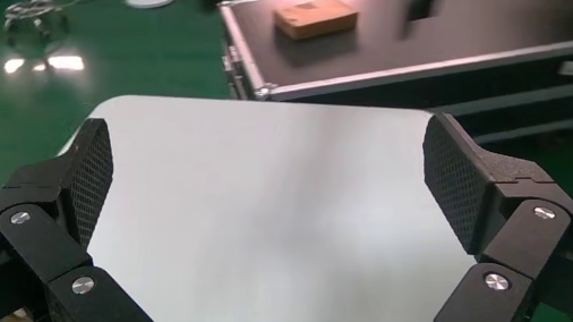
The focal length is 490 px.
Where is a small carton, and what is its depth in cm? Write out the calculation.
Position in the image: (315, 17)
Endpoints: (277, 27), (354, 10)
Apparent size = sqrt((354 - 277)^2 + (27 - 10)^2) = 79 px
Actual size ≈ 26.0 cm
Depth = focal length * actual size / apparent size = 490 * 26.0 / 79 = 161.3 cm
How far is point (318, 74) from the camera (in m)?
1.36
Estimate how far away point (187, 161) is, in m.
0.71
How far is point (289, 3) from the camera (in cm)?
179.6
